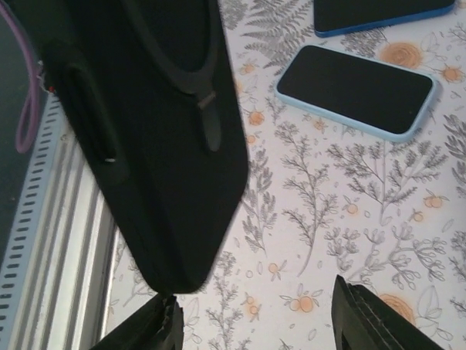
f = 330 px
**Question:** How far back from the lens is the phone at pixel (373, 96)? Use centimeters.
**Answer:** about 32.3 cm

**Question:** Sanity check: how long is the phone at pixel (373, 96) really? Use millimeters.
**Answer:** about 151 mm

